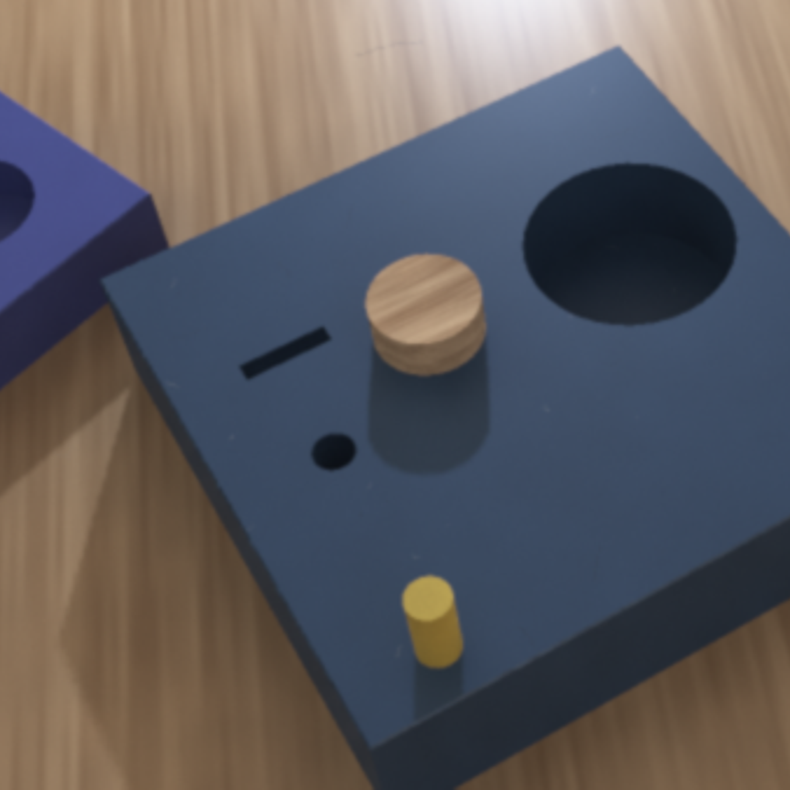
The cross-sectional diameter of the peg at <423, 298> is 2.6cm.
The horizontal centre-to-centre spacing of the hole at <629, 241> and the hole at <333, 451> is 8.7cm.
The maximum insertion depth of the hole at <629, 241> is 2.6cm.
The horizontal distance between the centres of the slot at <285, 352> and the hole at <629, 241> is 8.4cm.
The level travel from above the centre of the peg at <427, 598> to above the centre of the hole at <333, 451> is 5.5cm.
